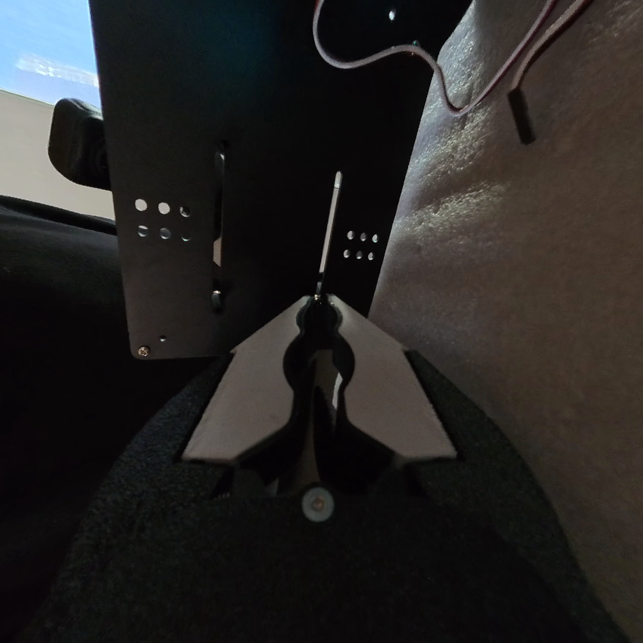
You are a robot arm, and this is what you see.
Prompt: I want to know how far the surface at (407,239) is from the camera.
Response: ~5.7 in

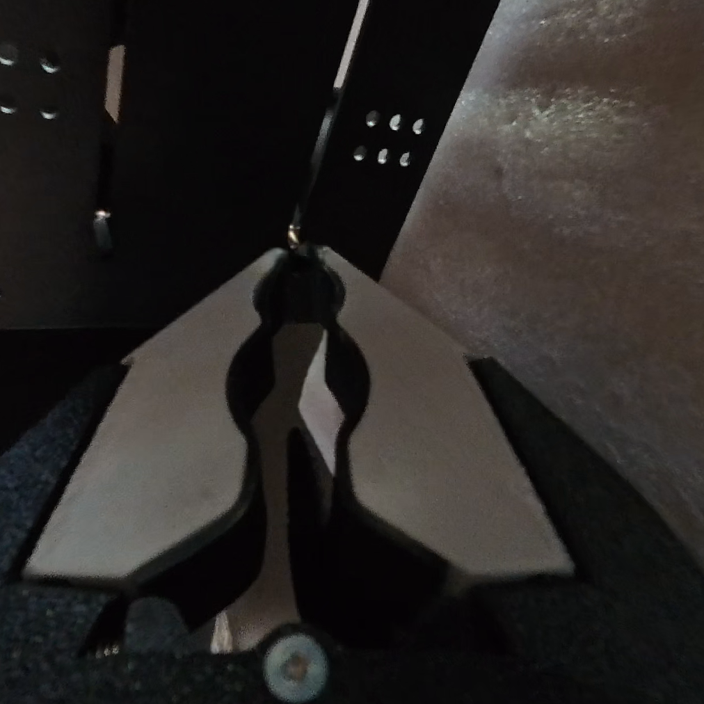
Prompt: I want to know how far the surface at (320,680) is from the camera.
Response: ~2.1 in

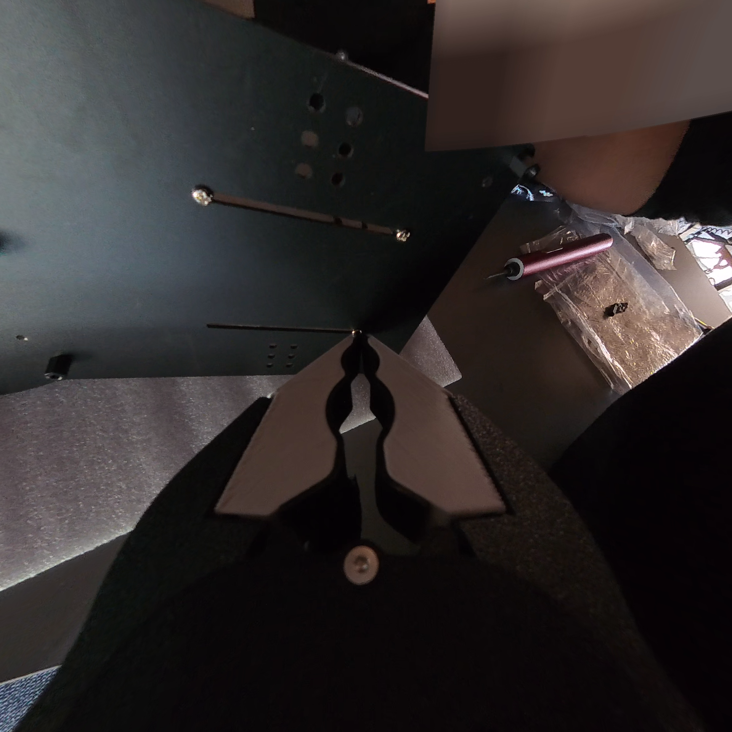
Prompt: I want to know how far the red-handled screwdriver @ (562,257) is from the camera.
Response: ~11.7 in

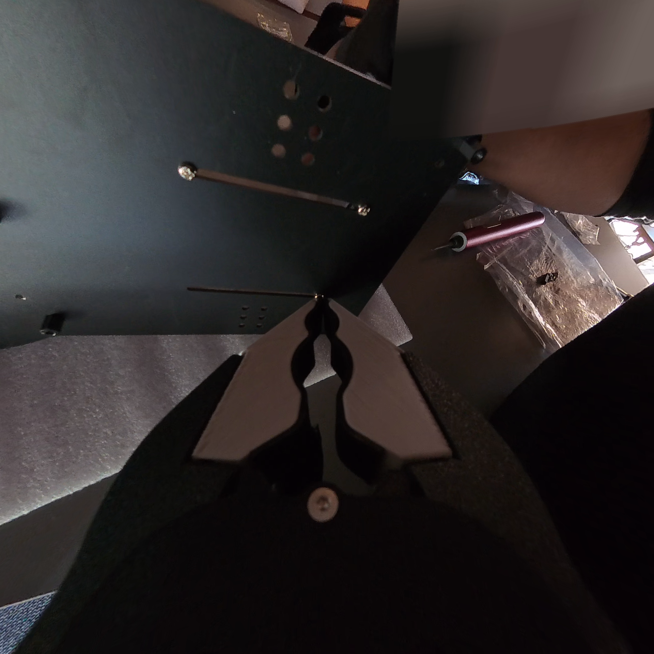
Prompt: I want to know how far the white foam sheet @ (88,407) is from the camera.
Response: ~5.3 in

